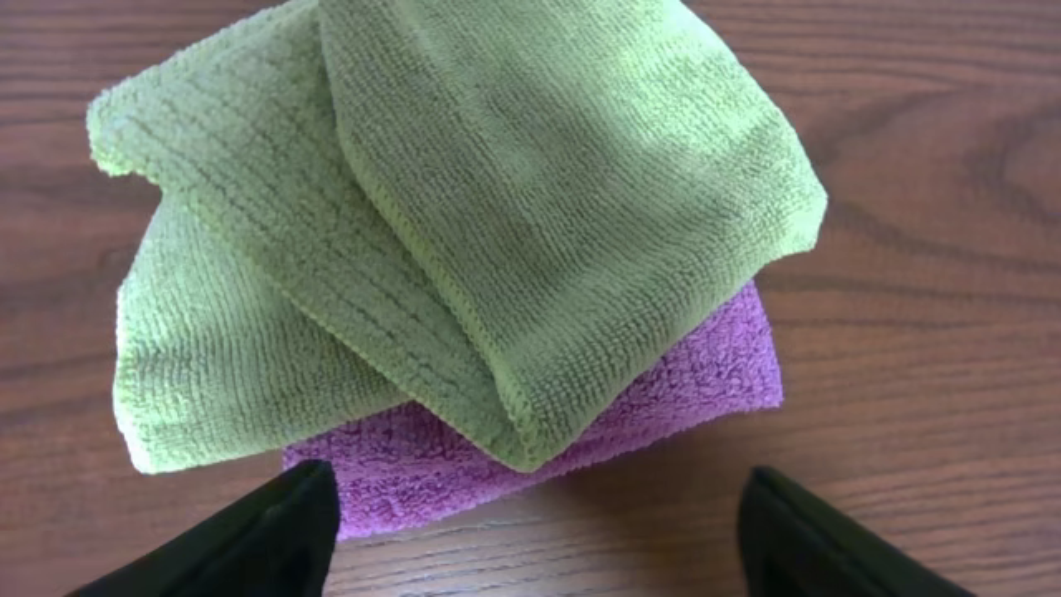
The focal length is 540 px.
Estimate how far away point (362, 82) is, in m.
0.131
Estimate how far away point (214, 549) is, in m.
0.062
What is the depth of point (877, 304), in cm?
20.6
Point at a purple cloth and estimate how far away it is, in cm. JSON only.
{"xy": [415, 475], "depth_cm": 15.2}
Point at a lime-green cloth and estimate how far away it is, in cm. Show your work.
Pixel: (484, 183)
Endpoints: (147, 236), (816, 233)
Apparent span = √((816 − 147)² + (236 − 233)²) = 669 px
Physical span ≈ 17.8 cm
Depth = focal length × physical span ÷ apparent span = 540 × 17.8 ÷ 669 = 14.4 cm
